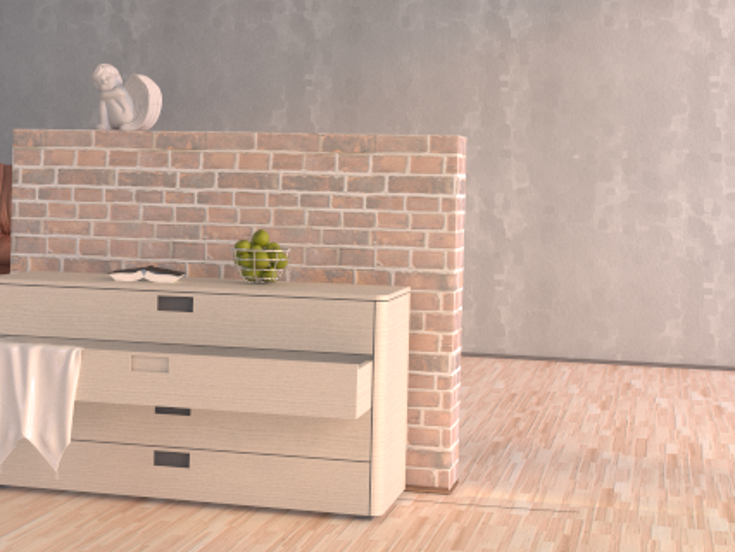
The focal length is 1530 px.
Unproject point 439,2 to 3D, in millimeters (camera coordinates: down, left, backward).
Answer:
(-1454, -378, -8152)

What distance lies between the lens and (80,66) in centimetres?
854

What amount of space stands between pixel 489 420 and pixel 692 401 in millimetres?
1197

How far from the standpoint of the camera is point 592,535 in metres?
4.12

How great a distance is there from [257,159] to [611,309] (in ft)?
12.6

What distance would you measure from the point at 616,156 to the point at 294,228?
3759 millimetres

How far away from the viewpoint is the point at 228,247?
14.5 ft

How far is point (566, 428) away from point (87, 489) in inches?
87.4

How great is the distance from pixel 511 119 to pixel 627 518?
405 cm

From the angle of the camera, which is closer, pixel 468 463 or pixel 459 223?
pixel 459 223

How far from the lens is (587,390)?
702 centimetres

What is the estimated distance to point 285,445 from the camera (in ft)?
13.7

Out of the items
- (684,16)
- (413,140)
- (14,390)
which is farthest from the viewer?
(684,16)

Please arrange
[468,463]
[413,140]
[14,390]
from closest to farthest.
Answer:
[14,390]
[413,140]
[468,463]

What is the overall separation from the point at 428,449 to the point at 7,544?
136 cm

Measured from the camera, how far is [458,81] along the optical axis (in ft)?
26.8

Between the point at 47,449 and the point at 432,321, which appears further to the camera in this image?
the point at 432,321

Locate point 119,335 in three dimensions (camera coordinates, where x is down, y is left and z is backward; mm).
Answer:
(167, 694, -4257)

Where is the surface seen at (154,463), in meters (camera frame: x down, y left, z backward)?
(0.53, 0.60, -4.29)

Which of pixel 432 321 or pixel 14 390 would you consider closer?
pixel 14 390

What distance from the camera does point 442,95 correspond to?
818 cm

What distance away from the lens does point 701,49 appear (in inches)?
312

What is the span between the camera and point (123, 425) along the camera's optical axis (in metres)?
4.27
